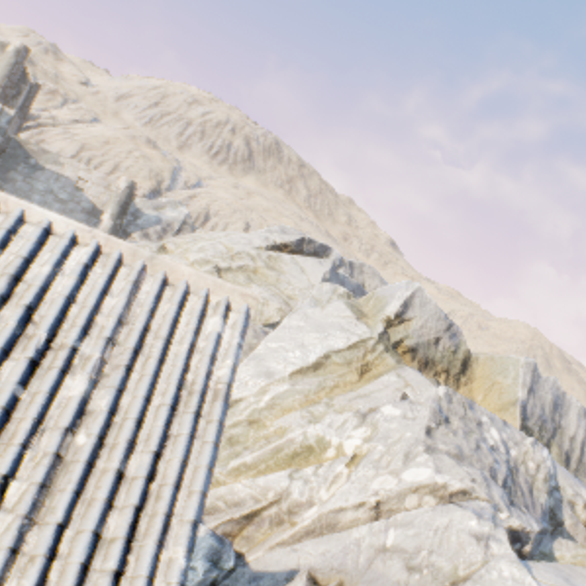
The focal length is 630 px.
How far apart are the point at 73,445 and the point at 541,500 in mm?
19642

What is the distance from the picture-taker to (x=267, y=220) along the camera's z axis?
262ft

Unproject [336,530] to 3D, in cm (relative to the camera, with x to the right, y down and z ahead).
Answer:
(120, 596, 1571)

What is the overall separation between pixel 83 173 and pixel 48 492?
37.1 metres

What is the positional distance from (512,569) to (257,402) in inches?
581

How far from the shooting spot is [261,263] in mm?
37268

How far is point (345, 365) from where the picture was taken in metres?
26.7

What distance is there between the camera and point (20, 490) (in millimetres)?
4078

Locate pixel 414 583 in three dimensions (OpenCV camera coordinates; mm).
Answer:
(2584, 6042, 12699)

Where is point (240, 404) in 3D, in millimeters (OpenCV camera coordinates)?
(-1818, 4479, 25772)

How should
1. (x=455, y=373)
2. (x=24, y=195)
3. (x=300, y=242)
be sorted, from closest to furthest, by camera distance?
1. (x=455, y=373)
2. (x=24, y=195)
3. (x=300, y=242)

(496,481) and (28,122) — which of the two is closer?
(496,481)

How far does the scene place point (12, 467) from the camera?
4.12 metres

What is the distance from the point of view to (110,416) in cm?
457

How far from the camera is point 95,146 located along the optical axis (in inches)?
3090

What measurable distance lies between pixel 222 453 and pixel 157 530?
68.7ft

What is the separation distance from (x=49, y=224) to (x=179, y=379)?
5.38ft

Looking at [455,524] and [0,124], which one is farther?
[0,124]

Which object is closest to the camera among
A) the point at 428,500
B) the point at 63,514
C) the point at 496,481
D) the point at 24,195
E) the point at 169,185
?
the point at 63,514

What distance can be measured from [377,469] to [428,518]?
98.0 inches

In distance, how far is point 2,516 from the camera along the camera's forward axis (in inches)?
156

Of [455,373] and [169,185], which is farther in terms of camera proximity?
[169,185]

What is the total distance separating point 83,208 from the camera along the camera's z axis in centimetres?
3891
